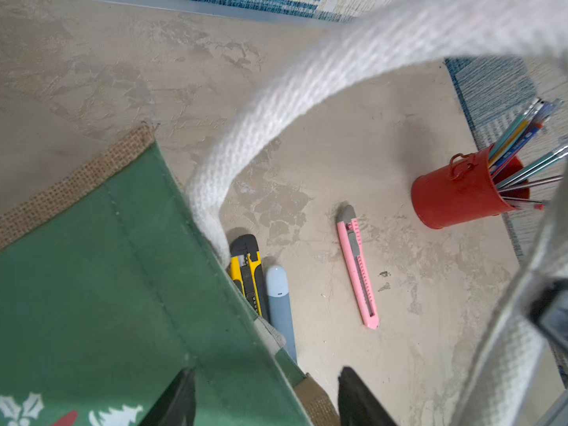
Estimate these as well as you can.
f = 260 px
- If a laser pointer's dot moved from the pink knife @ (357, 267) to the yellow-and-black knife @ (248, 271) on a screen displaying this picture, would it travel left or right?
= left
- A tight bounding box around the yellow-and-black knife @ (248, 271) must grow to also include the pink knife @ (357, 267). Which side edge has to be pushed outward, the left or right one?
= right
